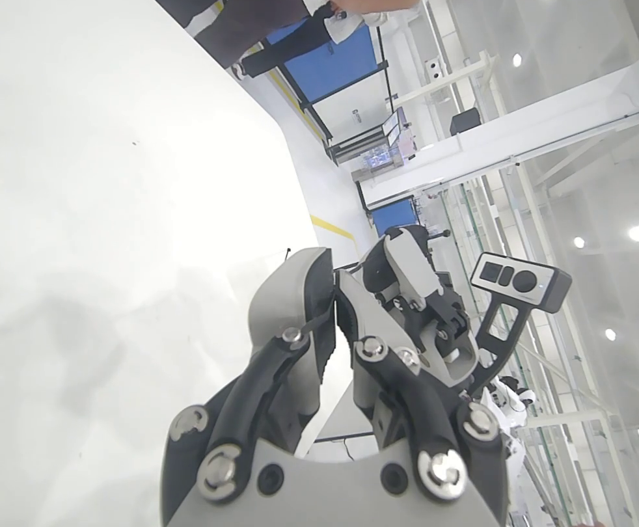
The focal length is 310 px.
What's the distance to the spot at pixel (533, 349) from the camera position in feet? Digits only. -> 14.3
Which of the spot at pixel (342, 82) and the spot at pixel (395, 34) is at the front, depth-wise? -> spot at pixel (342, 82)
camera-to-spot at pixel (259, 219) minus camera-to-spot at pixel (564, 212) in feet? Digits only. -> -10.1
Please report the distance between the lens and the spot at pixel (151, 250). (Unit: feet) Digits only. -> 0.9
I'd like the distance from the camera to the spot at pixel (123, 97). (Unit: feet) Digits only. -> 0.9
